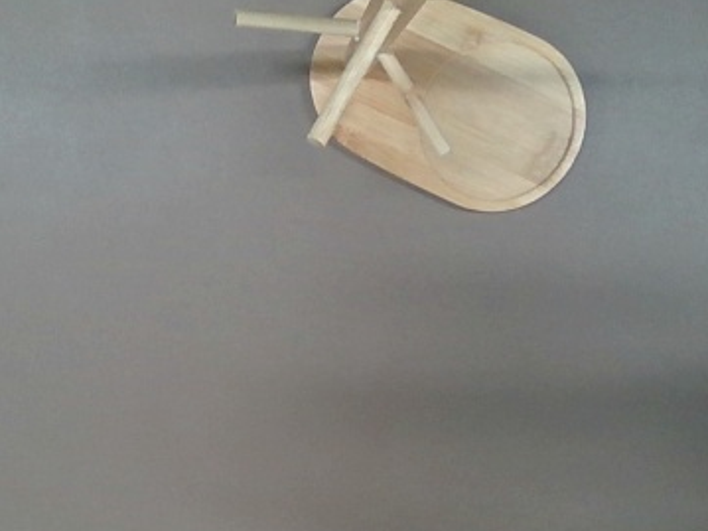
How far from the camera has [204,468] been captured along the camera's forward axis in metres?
0.634

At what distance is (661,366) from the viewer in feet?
2.188

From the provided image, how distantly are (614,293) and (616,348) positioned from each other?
0.047 meters

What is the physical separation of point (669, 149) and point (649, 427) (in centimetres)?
23.0

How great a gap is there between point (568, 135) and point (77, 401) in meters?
0.451

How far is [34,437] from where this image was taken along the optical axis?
61.5 cm

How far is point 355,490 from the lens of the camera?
65.0cm

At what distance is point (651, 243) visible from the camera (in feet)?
2.149

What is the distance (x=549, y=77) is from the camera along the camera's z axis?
0.622 metres

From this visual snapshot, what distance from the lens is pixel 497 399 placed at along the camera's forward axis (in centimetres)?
65.5

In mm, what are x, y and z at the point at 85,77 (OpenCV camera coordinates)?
(-211, -147, 593)

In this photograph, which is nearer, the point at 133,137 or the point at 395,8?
the point at 395,8

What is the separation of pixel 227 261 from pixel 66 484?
24.0 cm

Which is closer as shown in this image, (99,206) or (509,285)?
(99,206)

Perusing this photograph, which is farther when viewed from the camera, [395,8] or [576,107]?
[576,107]

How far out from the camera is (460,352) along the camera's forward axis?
647 mm

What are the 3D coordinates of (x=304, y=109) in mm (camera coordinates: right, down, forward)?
(-40, -121, 614)

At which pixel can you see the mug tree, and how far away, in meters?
(450, 83), 0.614 meters
